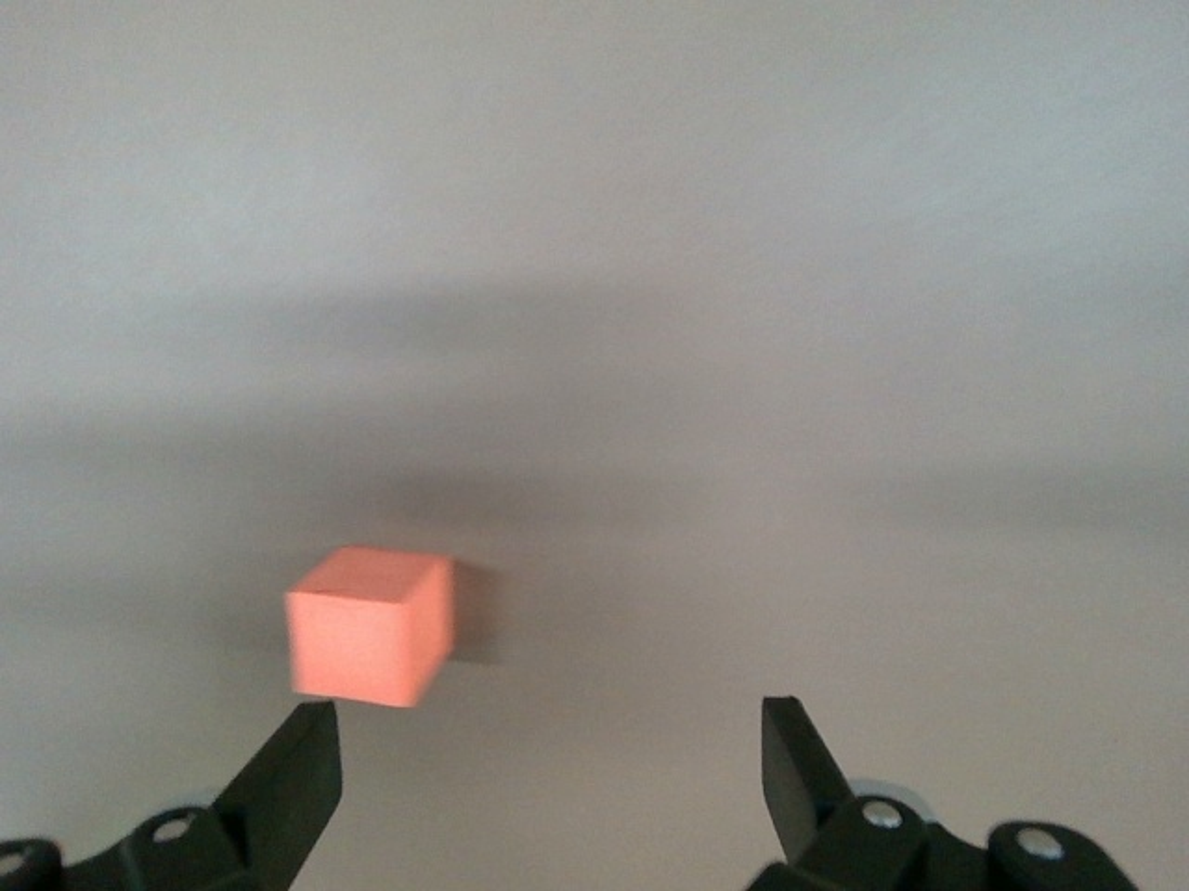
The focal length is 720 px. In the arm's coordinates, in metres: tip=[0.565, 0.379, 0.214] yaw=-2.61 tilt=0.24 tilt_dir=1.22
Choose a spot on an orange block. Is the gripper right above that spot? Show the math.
Orange block: at (368, 611)
Where the gripper would land: (654, 451)
Offset right in the picture ≈ -0.138 m
Offset up in the picture ≈ -0.074 m
Picture right, in the arm's axes = (cos(yaw), sin(yaw)) = (cos(-2.61), sin(-2.61)) = (-0.862, -0.507)
Picture up, in the arm's axes = (-sin(yaw), cos(yaw)) = (0.507, -0.862)
Move = offset right × picture right + offset up × picture up = -0.138 × (-0.862, -0.507) + (-0.074) × (0.507, -0.862) = (0.081, 0.134) m
Goal = tip + move = (0.565, 0.379) + (0.081, 0.134) = (0.646, 0.513) m
Length of the move = √(0.081² + 0.134²) = 0.157 m
Lined up (within 0.02 m)? 0.157 ≥ 0.02, so no
